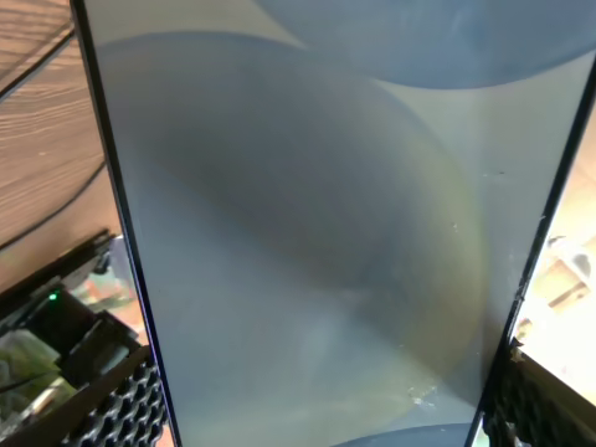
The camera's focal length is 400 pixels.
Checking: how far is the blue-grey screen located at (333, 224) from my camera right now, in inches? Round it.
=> 3 in
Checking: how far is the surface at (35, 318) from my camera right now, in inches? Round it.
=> 19 in
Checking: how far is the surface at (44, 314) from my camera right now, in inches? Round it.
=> 19 in
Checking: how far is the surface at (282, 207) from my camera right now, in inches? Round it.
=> 3 in
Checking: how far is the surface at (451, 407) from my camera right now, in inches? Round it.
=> 4 in
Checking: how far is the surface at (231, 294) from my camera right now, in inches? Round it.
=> 3 in
